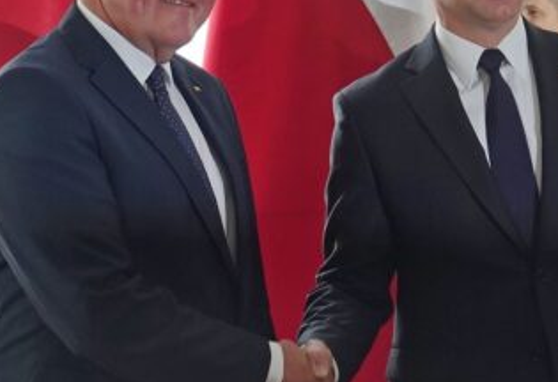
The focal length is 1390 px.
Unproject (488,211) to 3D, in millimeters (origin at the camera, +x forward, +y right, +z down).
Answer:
(1648, 248, 24)

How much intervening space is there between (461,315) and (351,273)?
18 centimetres

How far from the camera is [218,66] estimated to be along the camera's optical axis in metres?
2.16

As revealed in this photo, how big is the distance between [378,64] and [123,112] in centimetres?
74

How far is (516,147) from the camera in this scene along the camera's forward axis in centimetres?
169

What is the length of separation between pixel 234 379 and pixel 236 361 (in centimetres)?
2

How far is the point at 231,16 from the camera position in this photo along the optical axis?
7.11 ft

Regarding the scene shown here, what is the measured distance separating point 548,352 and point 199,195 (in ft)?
1.48

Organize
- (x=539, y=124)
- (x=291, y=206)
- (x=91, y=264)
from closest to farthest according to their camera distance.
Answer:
(x=91, y=264) < (x=539, y=124) < (x=291, y=206)

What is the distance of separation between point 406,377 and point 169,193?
15.5 inches

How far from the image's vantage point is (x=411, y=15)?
2198 millimetres

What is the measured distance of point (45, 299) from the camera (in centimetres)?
146

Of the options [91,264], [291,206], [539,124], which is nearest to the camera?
[91,264]

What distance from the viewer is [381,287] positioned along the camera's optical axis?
1.81 metres

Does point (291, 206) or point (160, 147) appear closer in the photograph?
point (160, 147)

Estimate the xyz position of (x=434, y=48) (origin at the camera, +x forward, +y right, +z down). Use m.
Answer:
(1.77, 0.20, -0.18)

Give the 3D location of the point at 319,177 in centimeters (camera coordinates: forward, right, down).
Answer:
(217, 6, -2)

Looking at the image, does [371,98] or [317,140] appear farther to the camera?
[317,140]

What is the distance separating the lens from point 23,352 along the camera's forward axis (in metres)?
1.51

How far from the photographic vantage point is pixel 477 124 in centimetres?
173

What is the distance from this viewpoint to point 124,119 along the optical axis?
154cm

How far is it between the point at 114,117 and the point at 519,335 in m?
0.54

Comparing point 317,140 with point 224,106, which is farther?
point 317,140
